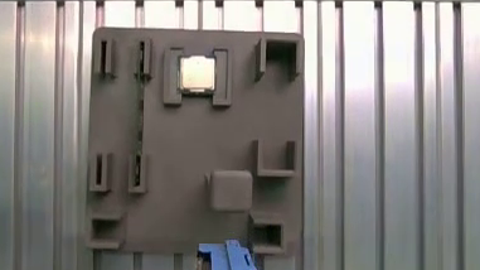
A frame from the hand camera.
Please state which is smaller in reality, the small silver chip or the holder plate seen at (194, 179). Answer: small silver chip
Measured from the camera's view, what's the offset of the holder plate seen at (194, 179) from the small silver chip seen at (199, 75) in left/right, up/down and forward/back? Answer in cm. Roughly is fine. Positive means right and down and forward. Answer: (0, 10, 1)
